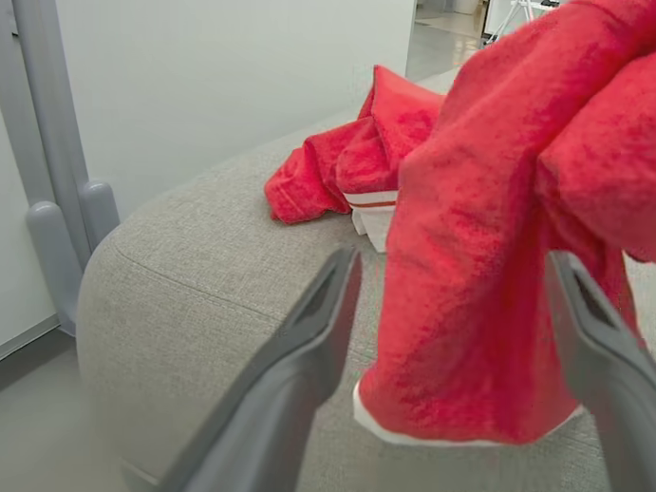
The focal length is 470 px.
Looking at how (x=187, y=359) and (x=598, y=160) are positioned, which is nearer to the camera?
(x=598, y=160)

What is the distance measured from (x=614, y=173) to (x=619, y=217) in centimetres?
1.2

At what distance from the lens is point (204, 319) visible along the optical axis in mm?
349

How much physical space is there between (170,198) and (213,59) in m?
0.41

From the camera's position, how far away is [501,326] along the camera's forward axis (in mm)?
150

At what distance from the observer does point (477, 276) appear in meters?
0.14

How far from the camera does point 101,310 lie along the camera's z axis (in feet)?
1.31

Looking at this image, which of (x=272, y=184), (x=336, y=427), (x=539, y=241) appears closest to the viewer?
(x=539, y=241)

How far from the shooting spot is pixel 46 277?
0.67 m

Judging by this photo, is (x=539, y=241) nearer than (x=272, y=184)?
Yes

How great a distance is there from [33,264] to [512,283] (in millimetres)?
652

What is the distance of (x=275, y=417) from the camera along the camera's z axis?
68 millimetres

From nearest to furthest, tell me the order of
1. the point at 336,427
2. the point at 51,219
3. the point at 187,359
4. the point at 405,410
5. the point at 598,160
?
the point at 598,160
the point at 405,410
the point at 336,427
the point at 187,359
the point at 51,219

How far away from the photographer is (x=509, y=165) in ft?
0.43

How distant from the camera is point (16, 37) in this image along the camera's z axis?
1.804ft

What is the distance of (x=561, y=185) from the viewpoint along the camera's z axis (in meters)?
0.12

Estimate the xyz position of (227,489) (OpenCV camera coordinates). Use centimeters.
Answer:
(-1.2, 2.9, 5.9)

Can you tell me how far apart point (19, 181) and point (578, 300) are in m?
0.66

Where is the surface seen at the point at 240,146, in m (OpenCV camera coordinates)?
(-0.150, -0.179, 0.887)

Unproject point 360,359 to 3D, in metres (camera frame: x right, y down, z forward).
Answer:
(0.021, 0.071, 0.294)

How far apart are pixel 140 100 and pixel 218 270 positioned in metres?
0.43

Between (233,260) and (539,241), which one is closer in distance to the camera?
(539,241)

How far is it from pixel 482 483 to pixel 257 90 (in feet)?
2.52
